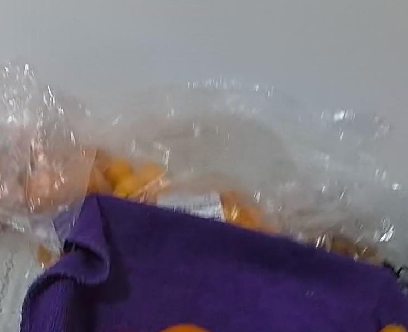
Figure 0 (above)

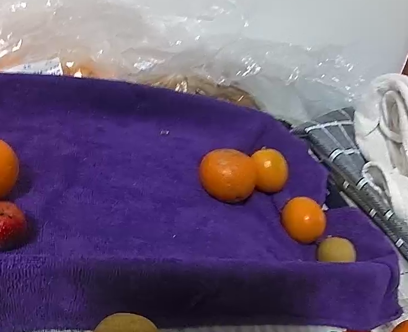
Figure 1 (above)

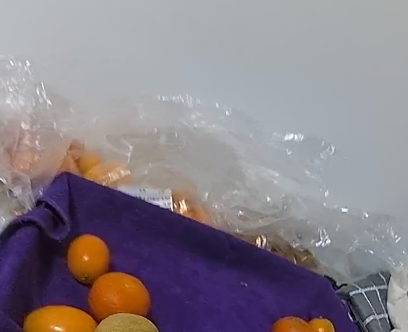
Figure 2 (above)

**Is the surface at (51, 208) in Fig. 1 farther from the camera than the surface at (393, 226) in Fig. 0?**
no

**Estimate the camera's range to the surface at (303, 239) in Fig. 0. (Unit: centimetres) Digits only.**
31.5

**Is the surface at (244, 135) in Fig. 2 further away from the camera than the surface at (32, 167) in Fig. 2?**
yes

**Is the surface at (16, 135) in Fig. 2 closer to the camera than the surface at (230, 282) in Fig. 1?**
no

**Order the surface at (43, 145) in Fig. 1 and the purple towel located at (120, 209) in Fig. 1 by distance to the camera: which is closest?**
purple towel located at (120, 209) in Fig. 1

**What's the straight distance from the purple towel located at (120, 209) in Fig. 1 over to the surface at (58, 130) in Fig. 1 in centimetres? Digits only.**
10.1

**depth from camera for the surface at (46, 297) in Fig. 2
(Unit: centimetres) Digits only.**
18.7

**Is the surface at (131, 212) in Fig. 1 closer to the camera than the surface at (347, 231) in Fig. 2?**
yes

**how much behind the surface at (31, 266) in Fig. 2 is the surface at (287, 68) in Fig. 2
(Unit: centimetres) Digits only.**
25.6

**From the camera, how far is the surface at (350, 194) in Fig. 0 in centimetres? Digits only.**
34.9

